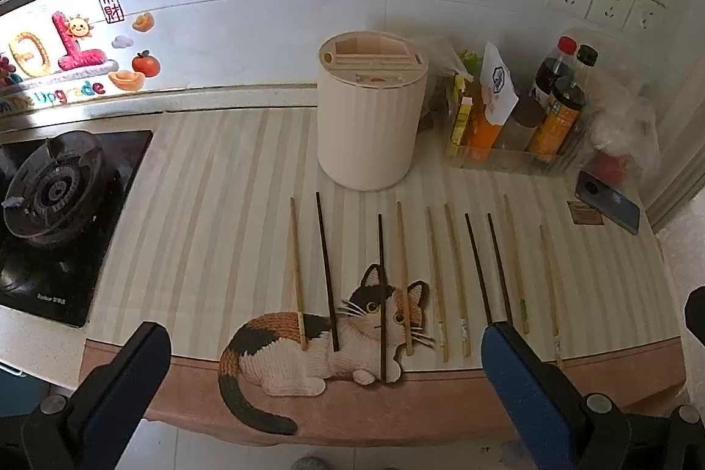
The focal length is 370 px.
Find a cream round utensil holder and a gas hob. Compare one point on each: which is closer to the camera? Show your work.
Cream round utensil holder: pixel (370, 117), depth ≈ 44.8 cm
Gas hob: pixel (35, 202), depth ≈ 54.3 cm
Comparison: 44.8 < 54.3
Closer to the camera: cream round utensil holder
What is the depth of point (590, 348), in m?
0.42
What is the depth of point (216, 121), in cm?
66.4
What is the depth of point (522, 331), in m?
0.45
